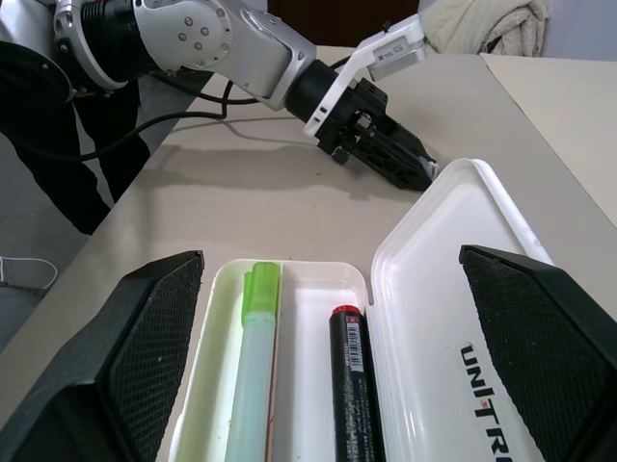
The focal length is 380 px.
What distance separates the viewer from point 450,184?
18.5 cm

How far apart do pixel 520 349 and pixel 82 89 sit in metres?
0.33

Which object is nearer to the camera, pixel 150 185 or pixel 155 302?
pixel 155 302

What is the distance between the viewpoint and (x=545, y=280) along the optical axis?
7.3cm

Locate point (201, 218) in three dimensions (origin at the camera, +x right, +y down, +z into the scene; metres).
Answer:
(-0.078, -0.010, 0.294)

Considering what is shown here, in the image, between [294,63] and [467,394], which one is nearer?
[467,394]

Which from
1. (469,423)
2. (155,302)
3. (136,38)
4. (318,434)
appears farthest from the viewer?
(136,38)

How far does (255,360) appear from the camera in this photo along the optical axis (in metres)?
0.19

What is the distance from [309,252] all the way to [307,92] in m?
0.13

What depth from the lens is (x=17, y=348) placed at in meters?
0.21

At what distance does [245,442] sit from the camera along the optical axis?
0.539 feet

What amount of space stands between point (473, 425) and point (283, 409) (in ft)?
0.32

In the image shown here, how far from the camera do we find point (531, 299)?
0.07 meters

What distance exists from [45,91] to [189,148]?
0.410 ft

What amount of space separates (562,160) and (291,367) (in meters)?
0.36

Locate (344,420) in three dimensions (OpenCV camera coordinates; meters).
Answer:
(0.019, 0.088, 0.176)

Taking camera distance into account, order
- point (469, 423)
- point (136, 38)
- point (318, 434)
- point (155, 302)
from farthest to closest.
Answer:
point (136, 38), point (318, 434), point (469, 423), point (155, 302)

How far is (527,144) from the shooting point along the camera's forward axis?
1.338ft

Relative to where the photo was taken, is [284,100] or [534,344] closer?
[534,344]

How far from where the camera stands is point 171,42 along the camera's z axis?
267 mm

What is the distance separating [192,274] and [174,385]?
0.03 metres

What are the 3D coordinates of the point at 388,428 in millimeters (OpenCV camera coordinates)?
(39, 91, 174)

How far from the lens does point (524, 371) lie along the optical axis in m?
0.07
